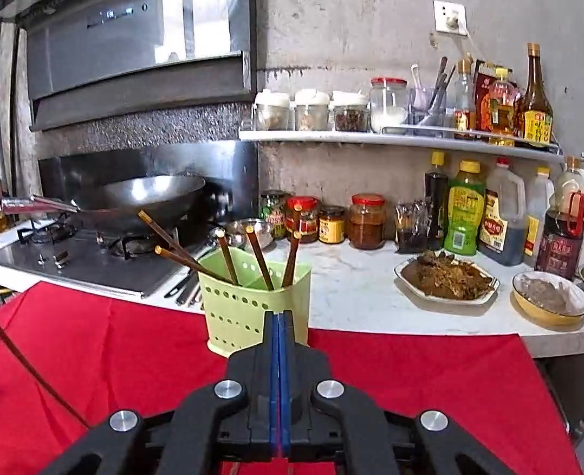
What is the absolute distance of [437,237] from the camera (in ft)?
2.671

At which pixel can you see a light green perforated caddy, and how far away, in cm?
(250, 303), 39.2 cm

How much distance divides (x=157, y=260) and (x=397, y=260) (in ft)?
1.871

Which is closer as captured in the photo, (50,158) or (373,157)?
(373,157)

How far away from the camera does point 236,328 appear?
0.422 metres

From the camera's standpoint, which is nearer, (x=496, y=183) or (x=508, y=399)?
(x=508, y=399)

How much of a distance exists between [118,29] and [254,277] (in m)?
0.864

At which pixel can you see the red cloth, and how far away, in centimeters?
[407,384], 39.0 centimeters

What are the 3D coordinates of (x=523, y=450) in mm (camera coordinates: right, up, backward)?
(270, -242, -254)

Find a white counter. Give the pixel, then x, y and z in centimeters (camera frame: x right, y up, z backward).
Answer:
(358, 281), at (13.9, -9.1, -67.7)

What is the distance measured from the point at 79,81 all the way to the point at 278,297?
1.004 metres

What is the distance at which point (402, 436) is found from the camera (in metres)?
0.066

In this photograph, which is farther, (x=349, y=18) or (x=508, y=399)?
(x=349, y=18)

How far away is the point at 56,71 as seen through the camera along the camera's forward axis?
2.729 feet

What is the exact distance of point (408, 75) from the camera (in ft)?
2.424

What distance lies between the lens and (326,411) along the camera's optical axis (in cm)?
7.3

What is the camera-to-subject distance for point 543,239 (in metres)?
0.622

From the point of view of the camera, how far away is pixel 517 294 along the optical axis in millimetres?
527

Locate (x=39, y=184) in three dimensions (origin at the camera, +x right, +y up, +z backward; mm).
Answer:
(-1035, 221, -1075)

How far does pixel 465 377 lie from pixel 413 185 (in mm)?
560
